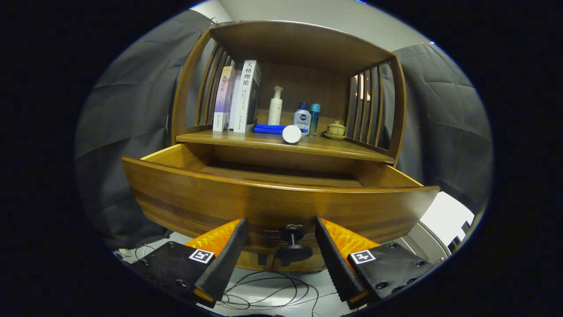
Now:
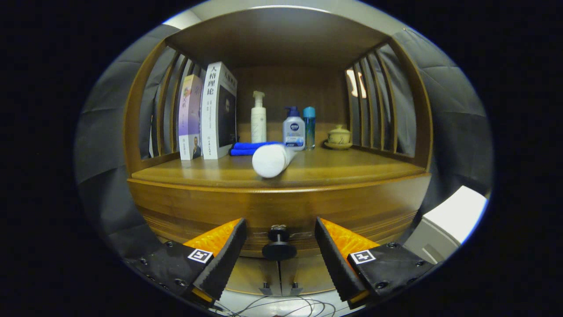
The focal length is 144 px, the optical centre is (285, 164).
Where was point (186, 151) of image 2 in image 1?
[219, 124]
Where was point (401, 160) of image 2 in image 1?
[379, 151]
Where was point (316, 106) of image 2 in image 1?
[322, 103]
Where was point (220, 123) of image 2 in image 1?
[249, 107]
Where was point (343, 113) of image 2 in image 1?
[342, 111]
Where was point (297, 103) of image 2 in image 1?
[307, 98]
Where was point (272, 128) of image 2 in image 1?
[283, 116]
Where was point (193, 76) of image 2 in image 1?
[231, 68]
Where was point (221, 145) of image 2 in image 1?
[247, 123]
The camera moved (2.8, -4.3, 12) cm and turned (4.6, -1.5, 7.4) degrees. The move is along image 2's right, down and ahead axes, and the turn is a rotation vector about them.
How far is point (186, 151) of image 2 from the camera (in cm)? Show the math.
Match in image 1: (219, 124)
Lens distortion: too large to triangulate
Depth ≈ 27.0 cm
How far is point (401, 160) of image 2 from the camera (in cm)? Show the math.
Match in image 1: (379, 151)
Lens distortion: too large to triangulate
Depth ≈ 23.7 cm
